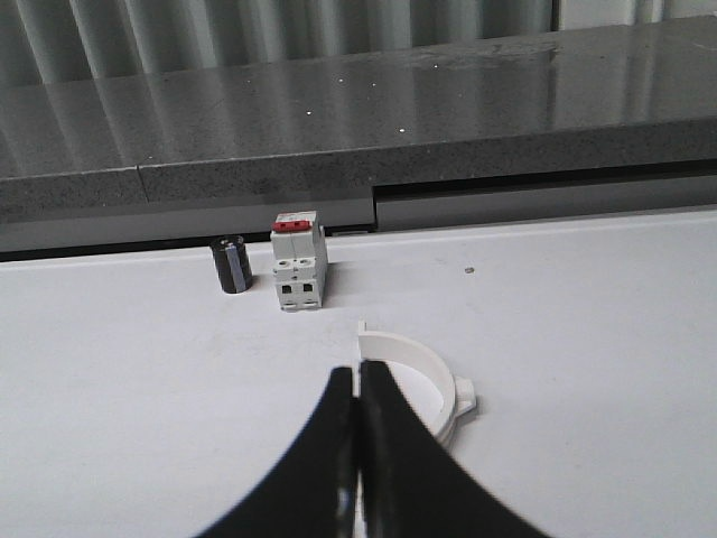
Input: Depth ordering question: pixel (369,145) in front of pixel (644,342) relative to the camera?
Output: no
Input: Could you estimate how far pixel (240,37) is from the camera, in centimetres?
Output: 106.6 cm
Input: Please estimate how far pixel (463,358) lies from pixel (340,436). Give it in centimetres.
Output: 32.1 cm
Input: Is pixel (669,258) set back farther from the camera than pixel (463,358)?
Output: yes
Input: Depth difference? pixel (429,203) vs. pixel (340,436). Give it in centimetres.
Output: 48.2 cm
Input: Say how far pixel (644,342) is from pixel (429,203). Give it in centimetres.
Output: 24.7 cm
